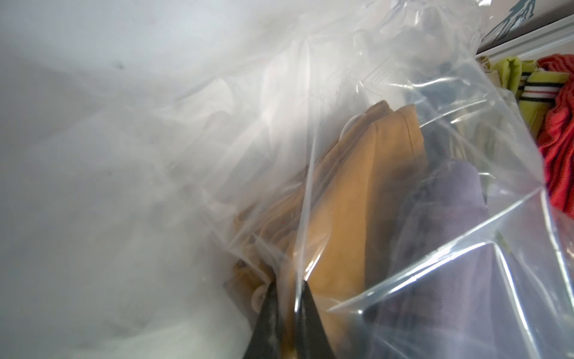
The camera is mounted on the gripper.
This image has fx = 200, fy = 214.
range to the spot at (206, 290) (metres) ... 0.108
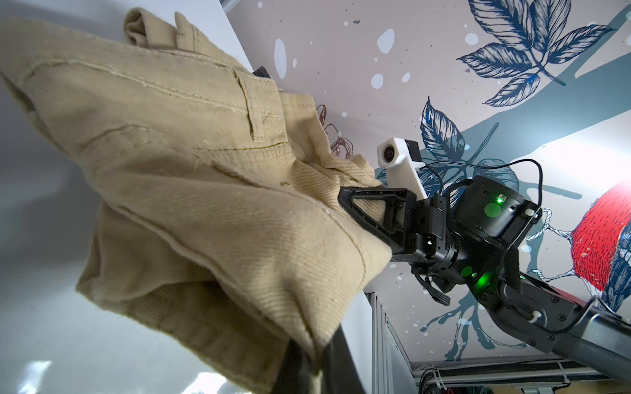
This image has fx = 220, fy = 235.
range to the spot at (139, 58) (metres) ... 0.149
